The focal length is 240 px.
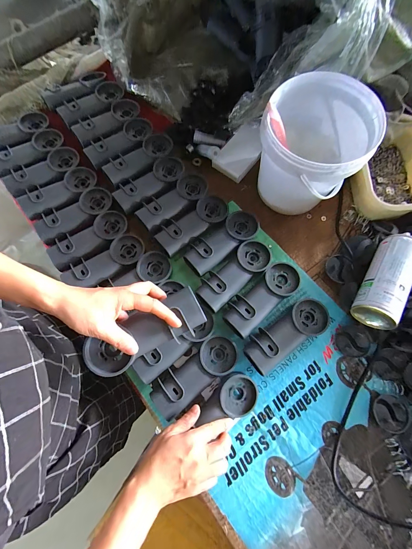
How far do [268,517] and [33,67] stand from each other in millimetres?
1201

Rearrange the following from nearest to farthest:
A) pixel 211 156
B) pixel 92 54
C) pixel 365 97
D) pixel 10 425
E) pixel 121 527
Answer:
pixel 10 425, pixel 121 527, pixel 365 97, pixel 211 156, pixel 92 54

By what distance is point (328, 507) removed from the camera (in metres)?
0.388

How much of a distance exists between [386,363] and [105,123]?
748 millimetres

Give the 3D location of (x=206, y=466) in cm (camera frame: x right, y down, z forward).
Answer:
(0.0, 25.7, 32.3)

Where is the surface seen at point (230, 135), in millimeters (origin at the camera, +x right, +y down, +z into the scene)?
(56, -312, 544)

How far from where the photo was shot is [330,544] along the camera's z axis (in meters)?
0.374

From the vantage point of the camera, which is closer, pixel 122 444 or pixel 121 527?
pixel 121 527

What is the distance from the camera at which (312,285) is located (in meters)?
0.481

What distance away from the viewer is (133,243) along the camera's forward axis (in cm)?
48.9

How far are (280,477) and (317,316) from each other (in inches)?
10.68

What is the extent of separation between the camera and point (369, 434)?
1.332 ft

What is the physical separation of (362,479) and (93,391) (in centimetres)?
49.5

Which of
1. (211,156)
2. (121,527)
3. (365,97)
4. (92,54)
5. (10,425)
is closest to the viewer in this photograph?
(10,425)

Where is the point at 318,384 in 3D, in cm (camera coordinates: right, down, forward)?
(19.9, 19.4, 42.8)

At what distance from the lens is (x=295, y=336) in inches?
16.58

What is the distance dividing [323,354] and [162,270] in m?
0.338

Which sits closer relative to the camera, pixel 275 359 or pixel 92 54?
pixel 275 359

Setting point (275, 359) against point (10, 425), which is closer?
point (10, 425)

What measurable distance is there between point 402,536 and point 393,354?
272mm

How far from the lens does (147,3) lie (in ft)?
1.729

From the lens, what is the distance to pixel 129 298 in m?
0.297

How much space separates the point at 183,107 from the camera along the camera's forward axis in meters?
0.588
